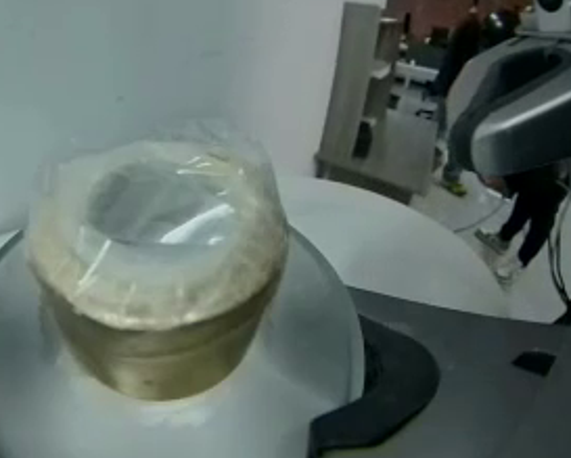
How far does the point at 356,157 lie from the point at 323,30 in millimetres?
607

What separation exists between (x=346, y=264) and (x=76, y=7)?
437mm

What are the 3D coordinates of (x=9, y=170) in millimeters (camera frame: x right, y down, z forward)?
(-301, -48, 259)

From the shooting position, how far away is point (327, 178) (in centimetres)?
150.2

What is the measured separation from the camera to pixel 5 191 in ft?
0.876

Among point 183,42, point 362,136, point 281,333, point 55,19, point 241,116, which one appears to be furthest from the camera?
point 362,136

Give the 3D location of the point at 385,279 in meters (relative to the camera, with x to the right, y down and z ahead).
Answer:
(0.117, 0.060, 0.407)

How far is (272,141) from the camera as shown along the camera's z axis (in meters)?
0.903

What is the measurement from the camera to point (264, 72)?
2.271ft

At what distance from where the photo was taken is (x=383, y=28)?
1.219 metres

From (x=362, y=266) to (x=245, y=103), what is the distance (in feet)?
1.453

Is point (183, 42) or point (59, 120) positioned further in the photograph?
point (183, 42)

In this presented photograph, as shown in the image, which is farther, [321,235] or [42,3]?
[321,235]

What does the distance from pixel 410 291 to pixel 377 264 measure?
50 millimetres

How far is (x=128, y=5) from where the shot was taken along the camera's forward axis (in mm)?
292

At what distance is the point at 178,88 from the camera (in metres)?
0.454

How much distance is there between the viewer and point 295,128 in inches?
40.96
